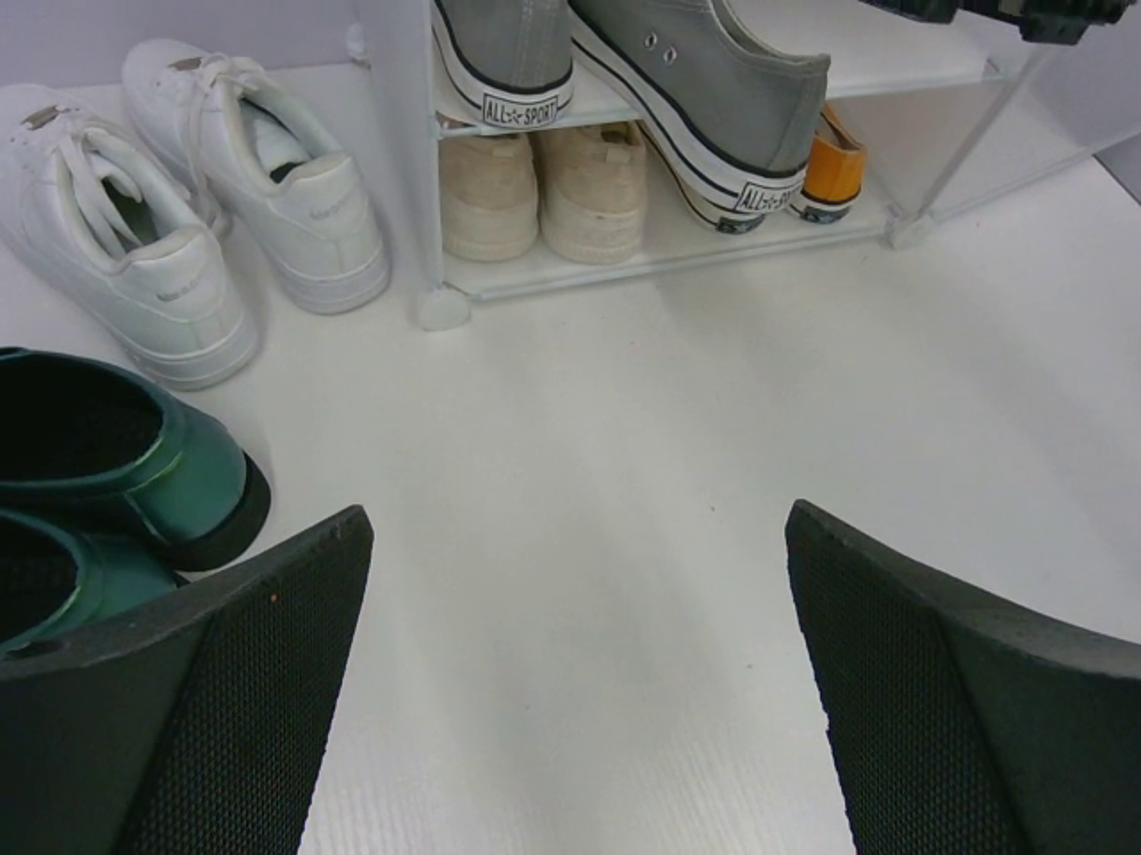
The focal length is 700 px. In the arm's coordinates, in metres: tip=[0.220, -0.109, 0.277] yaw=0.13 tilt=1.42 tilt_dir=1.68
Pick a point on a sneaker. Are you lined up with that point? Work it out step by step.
Sneaker: pixel (505, 48)
Where the gripper would land if lowered vertically: (511, 716)
Offset right in the picture ≈ -0.027 m
Offset up in the picture ≈ 0.281 m
Picture right, in the arm's axes = (cos(yaw), sin(yaw)) = (cos(0.13), sin(0.13)) = (0.992, 0.130)
Picture up, in the arm's axes = (-sin(yaw), cos(yaw)) = (-0.130, 0.992)
Move = offset right × picture right + offset up × picture up = -0.027 × (0.992, 0.130) + 0.281 × (-0.130, 0.992) = (-0.063, 0.275) m
Goal = tip + move = (0.220, -0.109) + (-0.063, 0.275) = (0.157, 0.166) m
Distance to move = √((-0.063)² + 0.275²) = 0.282 m
Lined up (within 0.02 m)? 0.282 ≥ 0.02, so no
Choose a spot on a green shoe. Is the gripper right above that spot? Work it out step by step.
Green shoe: pixel (100, 453)
Where the gripper would land if lowered vertically: (511, 716)
Offset right in the picture ≈ -0.226 m
Offset up in the picture ≈ 0.117 m
Picture right, in the arm's axes = (cos(yaw), sin(yaw)) = (cos(0.13), sin(0.13)) = (0.992, 0.130)
Picture up, in the arm's axes = (-sin(yaw), cos(yaw)) = (-0.130, 0.992)
Move = offset right × picture right + offset up × picture up = -0.226 × (0.992, 0.130) + 0.117 × (-0.130, 0.992) = (-0.239, 0.087) m
Goal = tip + move = (0.220, -0.109) + (-0.239, 0.087) = (-0.019, -0.022) m
Distance to move = √((-0.239)² + 0.087²) = 0.254 m
Lined up (within 0.02 m)? 0.254 ≥ 0.02, so no
